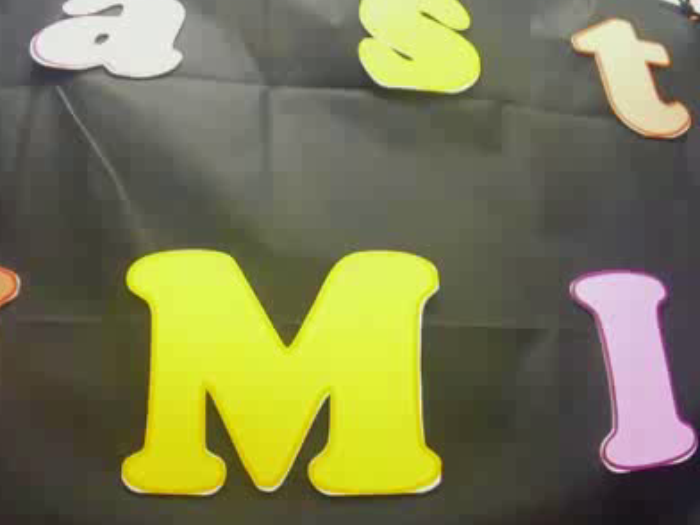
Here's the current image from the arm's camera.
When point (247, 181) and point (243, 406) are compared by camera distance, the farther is point (247, 181).
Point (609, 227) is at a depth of 80.8 centimeters.
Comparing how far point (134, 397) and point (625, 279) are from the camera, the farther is point (625, 279).
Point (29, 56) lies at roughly 72.0 centimeters from the camera.
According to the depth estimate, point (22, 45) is 72.5 centimeters from the camera.
